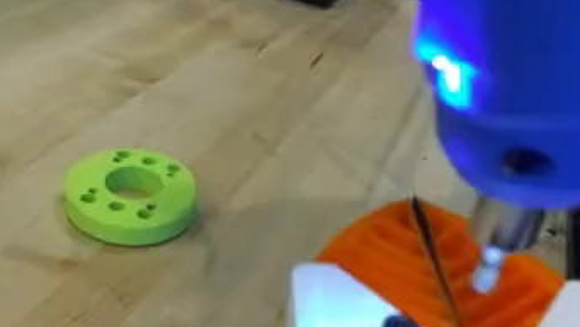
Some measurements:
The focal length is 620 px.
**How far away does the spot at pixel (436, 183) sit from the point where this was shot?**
From the viewpoint of this photo, the spot at pixel (436, 183) is 0.532 m away.

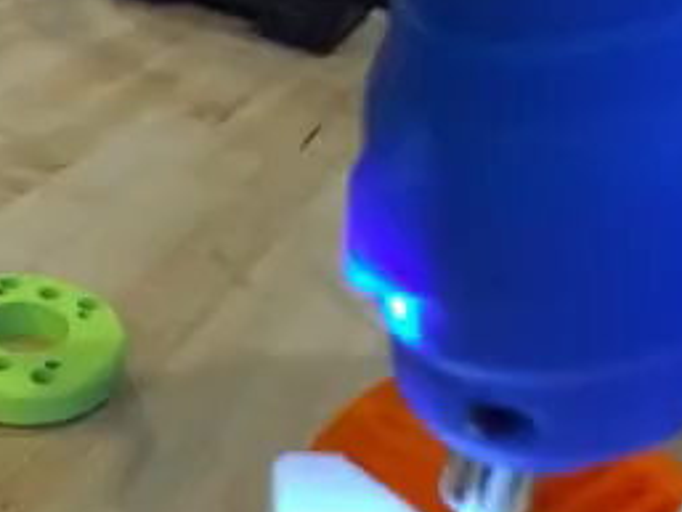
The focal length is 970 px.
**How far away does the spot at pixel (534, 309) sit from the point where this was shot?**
From the viewpoint of this photo, the spot at pixel (534, 309) is 0.115 m away.

